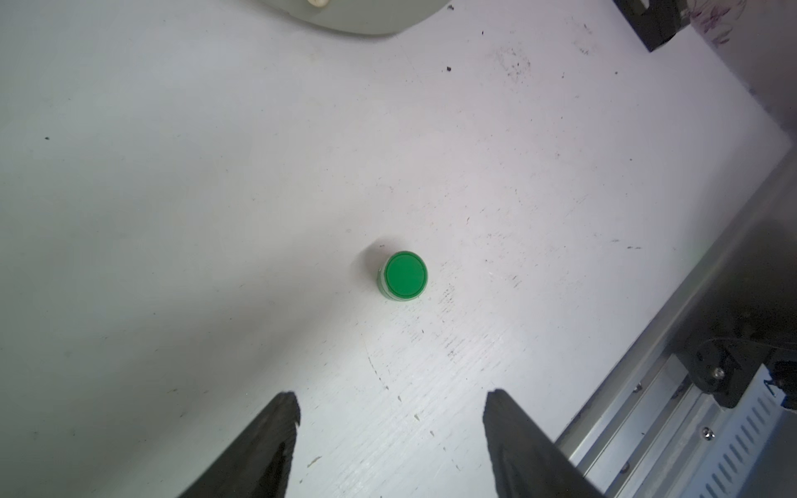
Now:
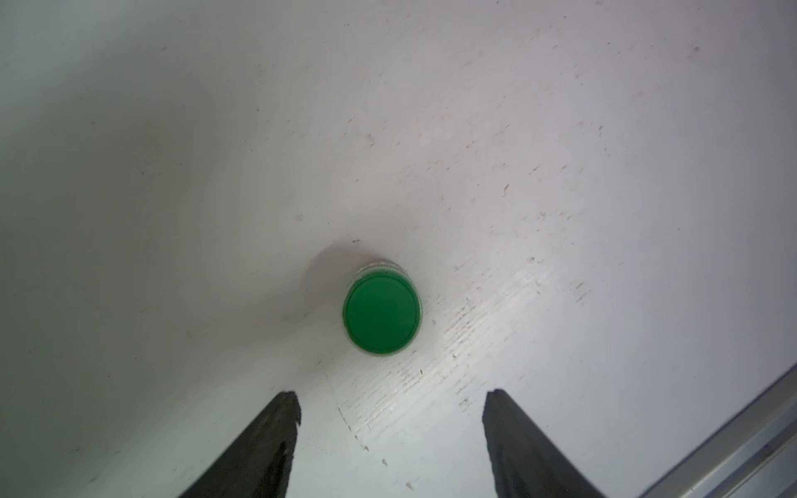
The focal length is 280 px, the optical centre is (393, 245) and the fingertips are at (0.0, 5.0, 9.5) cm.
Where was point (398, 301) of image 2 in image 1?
[414, 267]
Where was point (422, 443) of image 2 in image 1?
[425, 383]
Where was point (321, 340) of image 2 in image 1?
[360, 308]
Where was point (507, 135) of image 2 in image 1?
[466, 191]
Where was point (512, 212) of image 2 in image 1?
[472, 232]
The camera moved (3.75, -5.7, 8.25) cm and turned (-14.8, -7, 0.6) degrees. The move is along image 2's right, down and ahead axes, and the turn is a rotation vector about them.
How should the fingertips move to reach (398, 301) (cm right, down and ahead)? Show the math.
Match in image 1: (414, 267)
Lens distortion: small
Without the rotation = (414, 267) rotated by (14.8, 7, -0.6) degrees = (449, 193)
Parallax in y = 193 - 301 = -108 px
Pixels from centre = 193 - 245 = -52 px
Depth = (focal length · move down - pixels from centre · move ahead) / parallax = (280 · (-5.7) - (-52) · 8.25) / (-108) = (-1596 - (-429)) / (-108) = -1167 / (-108) = 10.8 cm
Right of the camera ≈ 0.2 cm
Down from the camera ≈ 2.0 cm
From the fingertips = (right, down, depth) - fingertips = (0.2, 2.0, 10.8) - (0.0, 5.0, 9.5) = (0.2, -3.0, 1.3) cm
Between the fingers? no
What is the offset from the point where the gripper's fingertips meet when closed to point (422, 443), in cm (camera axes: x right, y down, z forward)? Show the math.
Match in image 1: (425, 383)
Lens distortion: small
Without the rotation = (425, 383) rotated by (14.8, 7, -0.6) degrees = (457, 303)
Parallax in y = 303 - 443 = -140 px
Pixels from centre = 303 - 245 = 58 px
Depth = (focal length · move down - pixels from centre · move ahead) / parallax = (280 · (-5.7) - 58 · 8.25) / (-140) = (-1596 - 478.5) / (-140) = -2074.5 / (-140) = 14.8 cm
Right of the camera ≈ 1.6 cm
Down from the camera ≈ 9.8 cm
From the fingertips = (right, down, depth) - fingertips = (1.6, 9.8, 14.8) - (0.0, 5.0, 9.5) = (1.6, 4.8, 5.3) cm
Between the fingers? no
